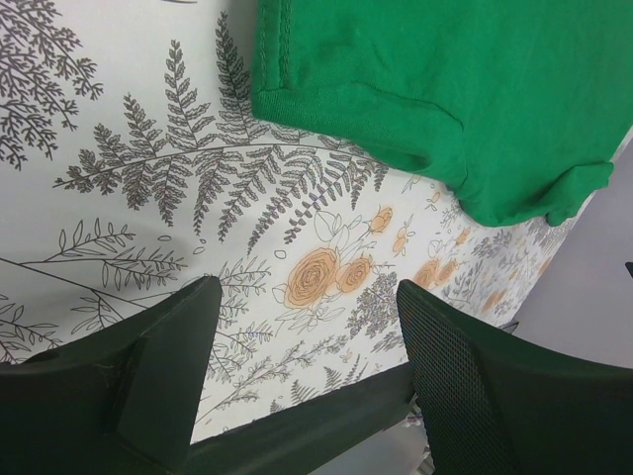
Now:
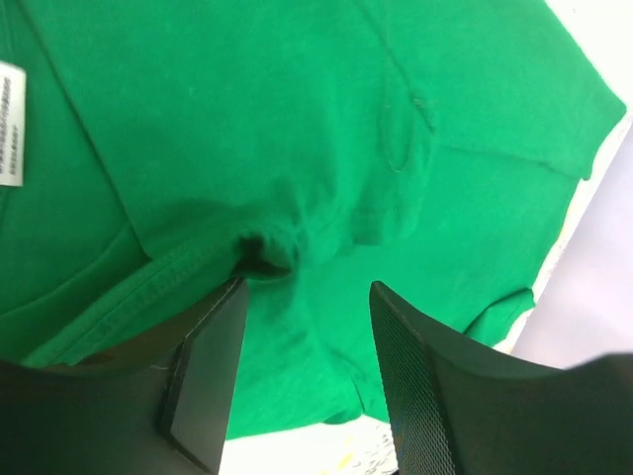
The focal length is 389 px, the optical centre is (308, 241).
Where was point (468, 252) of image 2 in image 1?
[608, 49]
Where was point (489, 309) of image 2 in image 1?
[575, 167]
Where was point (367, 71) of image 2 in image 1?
out of view
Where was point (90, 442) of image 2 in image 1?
on the gripper
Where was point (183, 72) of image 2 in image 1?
out of view
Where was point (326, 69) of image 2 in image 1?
out of view
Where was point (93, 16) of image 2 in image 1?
out of view
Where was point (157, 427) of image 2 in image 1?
on the gripper
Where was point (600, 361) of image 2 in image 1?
on the gripper
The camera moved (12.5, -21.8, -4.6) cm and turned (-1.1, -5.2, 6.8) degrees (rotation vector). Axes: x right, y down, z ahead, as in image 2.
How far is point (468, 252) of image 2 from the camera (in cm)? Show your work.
Match in image 1: (608, 49)
Lens distortion: small
With the camera's turn undone = (608, 49) rotated by (1.1, 5.2, -6.8) degrees = (644, -15)
Parallax in y = -15 - 252 = -267 px
Pixels from centre = -15 - 241 = -256 px
Depth = (focal length * move down - pixels from centre * move ahead) / parallax = (389 * (-21.8) - (-256) * (-4.6)) / (-267) = (-8480.2 - 1177.6) / (-267) = -9657.8 / (-267) = 36.2 cm
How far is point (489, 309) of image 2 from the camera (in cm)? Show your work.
Match in image 1: (575, 167)
Lens distortion: small
With the camera's turn undone = (575, 167) rotated by (1.1, 5.2, -6.8) degrees = (620, 118)
Parallax in y = 118 - 309 = -191 px
Pixels from centre = 118 - 241 = -123 px
Depth = (focal length * move down - pixels from centre * move ahead) / parallax = (389 * (-21.8) - (-123) * (-4.6)) / (-191) = (-8480.2 - 565.8) / (-191) = -9046 / (-191) = 47.4 cm
